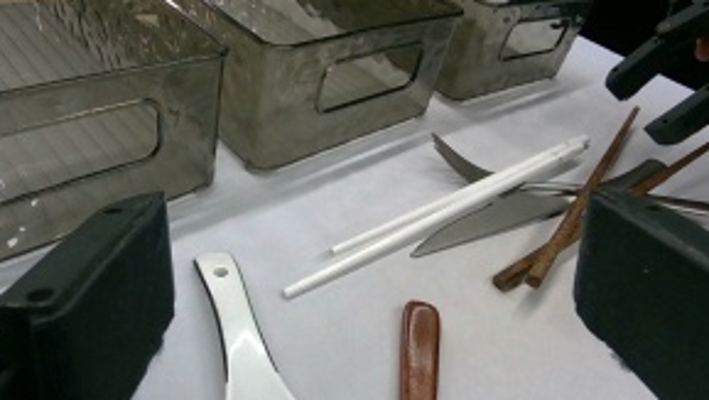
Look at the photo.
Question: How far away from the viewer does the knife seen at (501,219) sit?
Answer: The knife seen at (501,219) appears at a camera distance of 0.302 m.

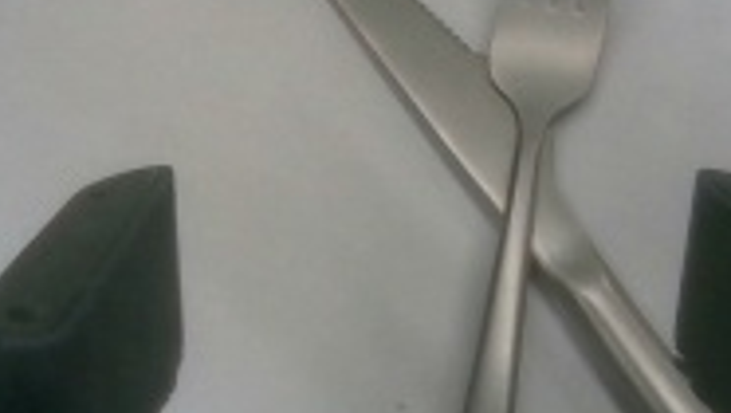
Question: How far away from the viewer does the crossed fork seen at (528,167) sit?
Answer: The crossed fork seen at (528,167) appears at a camera distance of 0.175 m.

